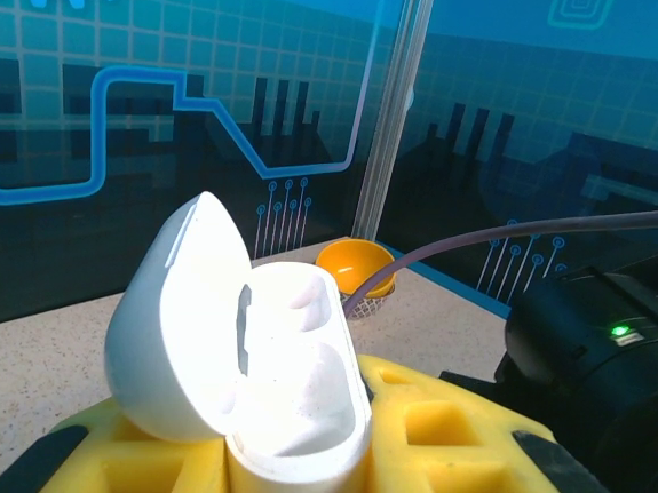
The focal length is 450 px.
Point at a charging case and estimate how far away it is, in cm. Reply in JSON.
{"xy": [227, 349], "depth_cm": 6.6}
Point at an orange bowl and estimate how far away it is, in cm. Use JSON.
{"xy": [351, 261], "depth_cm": 65.7}
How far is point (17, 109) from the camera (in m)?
0.45
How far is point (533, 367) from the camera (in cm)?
16.3
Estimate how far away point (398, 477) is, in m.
0.05
